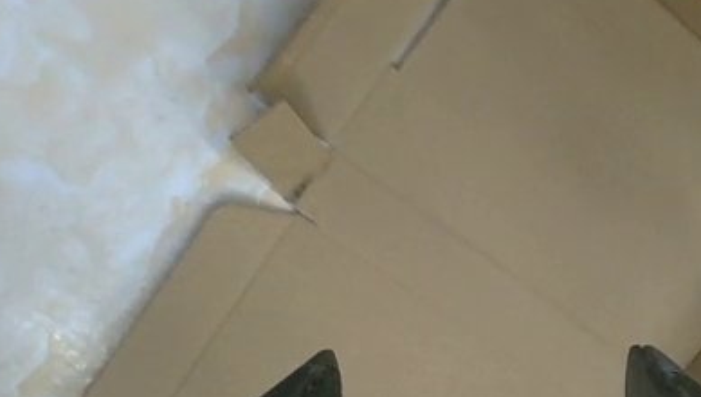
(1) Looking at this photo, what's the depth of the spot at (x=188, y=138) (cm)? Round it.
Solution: Roughly 32 cm.
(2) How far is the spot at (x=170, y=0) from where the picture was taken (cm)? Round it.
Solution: Roughly 31 cm.
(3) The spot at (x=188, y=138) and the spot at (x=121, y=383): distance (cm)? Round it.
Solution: Roughly 10 cm.
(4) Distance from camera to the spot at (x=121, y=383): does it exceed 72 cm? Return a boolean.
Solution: False
